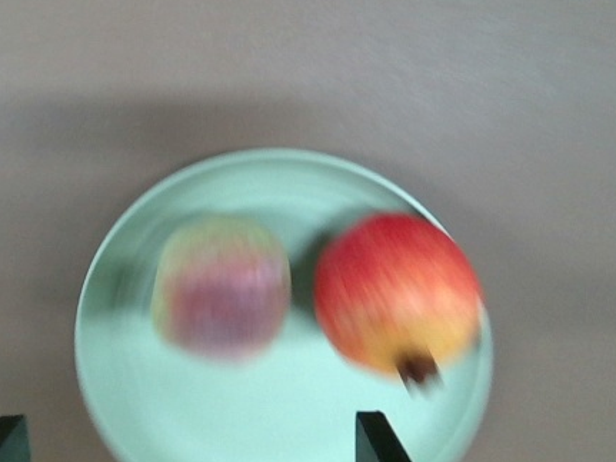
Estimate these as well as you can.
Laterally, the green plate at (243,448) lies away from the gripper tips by 2.1 centimeters to the right.
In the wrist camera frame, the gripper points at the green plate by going down.
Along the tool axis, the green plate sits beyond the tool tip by 16.6 centimeters.
